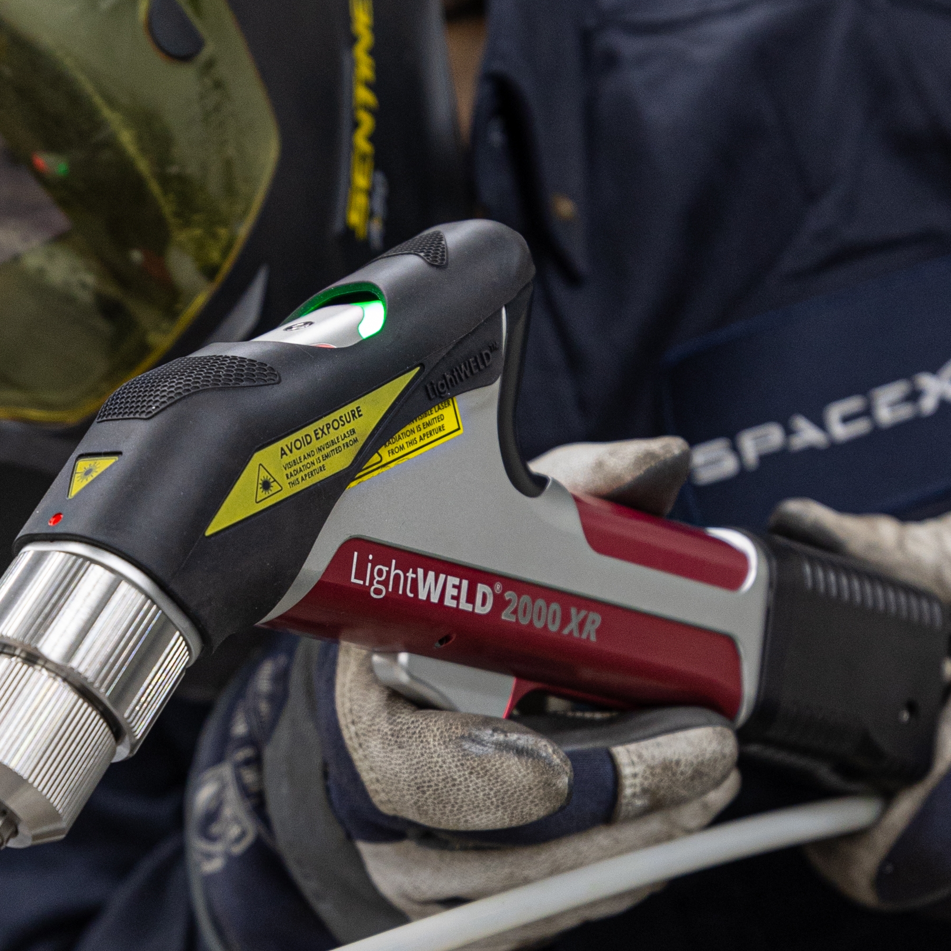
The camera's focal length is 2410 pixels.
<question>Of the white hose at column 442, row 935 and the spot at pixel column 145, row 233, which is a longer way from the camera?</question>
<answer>spot at pixel column 145, row 233</answer>
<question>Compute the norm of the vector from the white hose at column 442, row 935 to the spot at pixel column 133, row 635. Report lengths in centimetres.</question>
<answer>13.3</answer>
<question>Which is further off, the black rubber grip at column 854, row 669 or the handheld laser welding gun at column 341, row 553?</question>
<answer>black rubber grip</answer>
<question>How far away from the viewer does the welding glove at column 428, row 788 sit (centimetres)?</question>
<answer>63.1</answer>
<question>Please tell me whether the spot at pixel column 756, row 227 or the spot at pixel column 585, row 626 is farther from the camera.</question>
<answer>spot at pixel column 756, row 227</answer>
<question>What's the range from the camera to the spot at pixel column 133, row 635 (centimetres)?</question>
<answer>50.9</answer>
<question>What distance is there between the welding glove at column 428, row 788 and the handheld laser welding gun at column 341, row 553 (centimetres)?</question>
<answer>8.4</answer>
